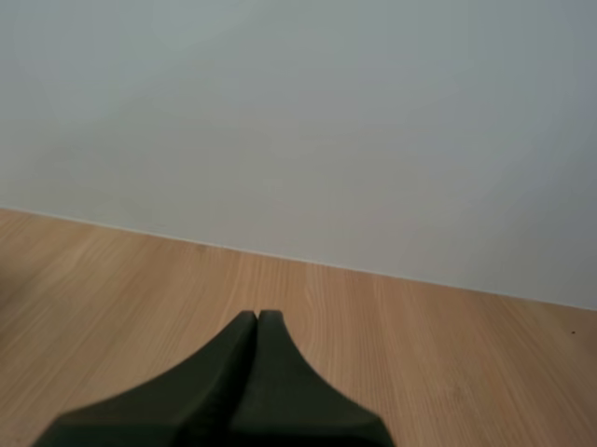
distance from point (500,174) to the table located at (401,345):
21.7 cm
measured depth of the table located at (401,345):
35.9 cm
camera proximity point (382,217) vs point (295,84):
Point (295,84)
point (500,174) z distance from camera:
39.6 cm
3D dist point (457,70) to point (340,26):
12.2 cm
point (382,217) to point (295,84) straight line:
17.9 cm
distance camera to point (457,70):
34.9 cm
